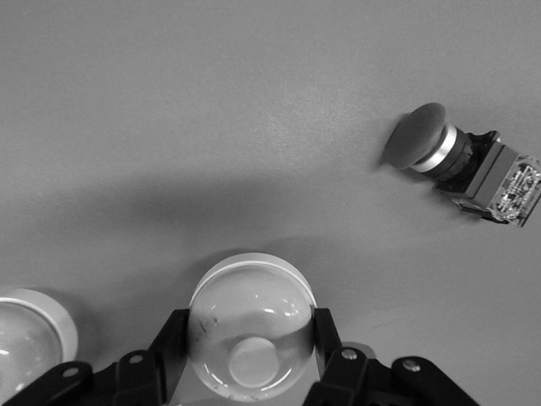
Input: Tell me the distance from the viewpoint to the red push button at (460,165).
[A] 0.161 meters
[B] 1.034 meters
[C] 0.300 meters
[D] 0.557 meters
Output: A
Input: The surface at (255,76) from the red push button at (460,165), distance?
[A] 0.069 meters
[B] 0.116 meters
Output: B
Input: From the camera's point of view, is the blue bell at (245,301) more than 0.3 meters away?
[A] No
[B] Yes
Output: A
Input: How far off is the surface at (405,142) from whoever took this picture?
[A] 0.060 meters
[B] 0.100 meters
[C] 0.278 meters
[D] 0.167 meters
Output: D
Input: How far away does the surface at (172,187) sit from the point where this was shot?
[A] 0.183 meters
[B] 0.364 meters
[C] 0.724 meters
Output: A
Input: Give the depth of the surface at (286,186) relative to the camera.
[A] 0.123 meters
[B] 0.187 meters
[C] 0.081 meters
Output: B
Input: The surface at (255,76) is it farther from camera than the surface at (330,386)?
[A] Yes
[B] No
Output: A
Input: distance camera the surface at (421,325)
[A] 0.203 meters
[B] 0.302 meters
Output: A
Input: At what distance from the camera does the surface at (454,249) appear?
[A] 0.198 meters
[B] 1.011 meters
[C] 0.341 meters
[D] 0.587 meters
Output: A
